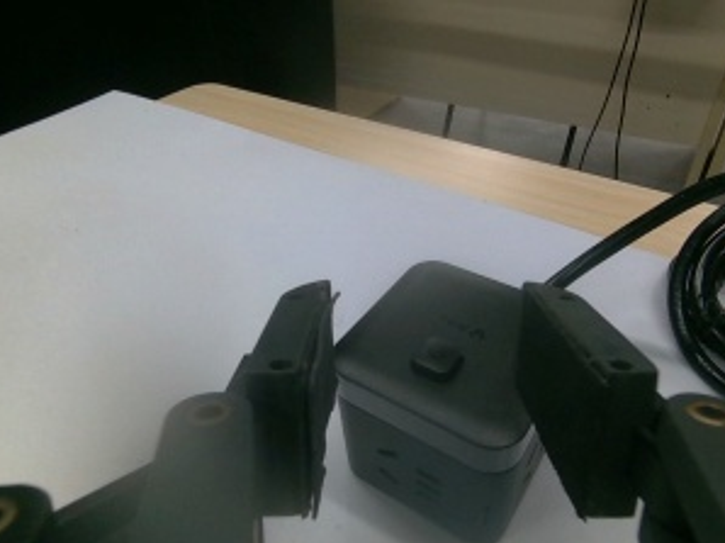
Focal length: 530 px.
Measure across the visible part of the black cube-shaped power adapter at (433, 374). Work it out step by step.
Actual size ≈ 8.5 cm
Opposite edges: (420, 265), (453, 530)
Size in pixels = √((453 - 420)² + (530 - 265)²) = 267 px
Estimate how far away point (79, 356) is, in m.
0.238
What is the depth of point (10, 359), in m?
0.240
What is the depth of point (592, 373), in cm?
7.4
